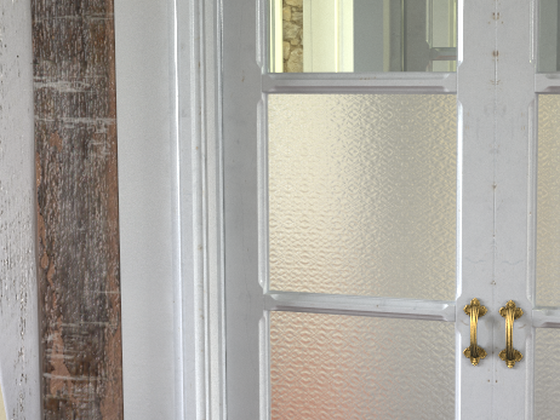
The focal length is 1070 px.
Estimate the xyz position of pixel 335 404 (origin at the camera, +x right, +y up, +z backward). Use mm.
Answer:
(105, -367, -2032)

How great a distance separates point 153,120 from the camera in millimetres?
2037

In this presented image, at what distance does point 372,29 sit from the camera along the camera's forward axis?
6.30ft

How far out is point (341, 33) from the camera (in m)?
1.94

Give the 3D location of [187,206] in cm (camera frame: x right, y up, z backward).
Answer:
(-17, 1, -200)

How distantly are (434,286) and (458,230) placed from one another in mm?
114

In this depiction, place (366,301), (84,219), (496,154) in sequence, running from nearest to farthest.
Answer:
(496,154), (366,301), (84,219)

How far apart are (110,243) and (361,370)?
54 centimetres

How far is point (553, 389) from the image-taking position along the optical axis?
187 centimetres

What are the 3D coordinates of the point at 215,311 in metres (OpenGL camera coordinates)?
(-0.12, -0.19, -2.06)

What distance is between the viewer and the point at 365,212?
1.97 m

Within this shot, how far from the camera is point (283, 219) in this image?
203 centimetres

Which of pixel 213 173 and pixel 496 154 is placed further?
pixel 213 173

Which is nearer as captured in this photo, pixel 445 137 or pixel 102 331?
pixel 445 137

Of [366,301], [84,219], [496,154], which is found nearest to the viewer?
[496,154]

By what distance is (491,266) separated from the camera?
187cm

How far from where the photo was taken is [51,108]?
2.12 metres

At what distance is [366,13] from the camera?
6.31ft

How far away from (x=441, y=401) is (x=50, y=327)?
2.58ft

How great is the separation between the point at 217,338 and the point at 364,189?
0.41m

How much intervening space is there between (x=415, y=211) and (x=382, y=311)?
195 millimetres

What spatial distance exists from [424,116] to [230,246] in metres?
0.45
